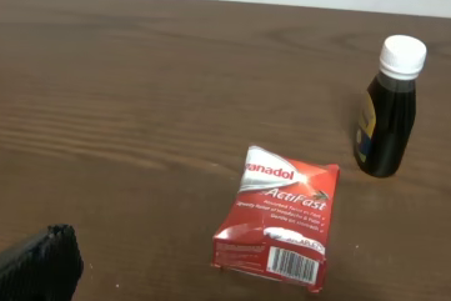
### If someone behind the camera can't find the bottle at (385,125), should I say check to the left or right of the red Panadol packet at (271,237)?
Right.

### After rotating the image 360 degrees, is the red Panadol packet at (271,237) on the right or left of the bottle at (385,125)?
Left.

### If you pan a magnifier downward starting at the photo's top edge, which of the bottle at (385,125) or the red Panadol packet at (271,237) does it pass over first?
The bottle.

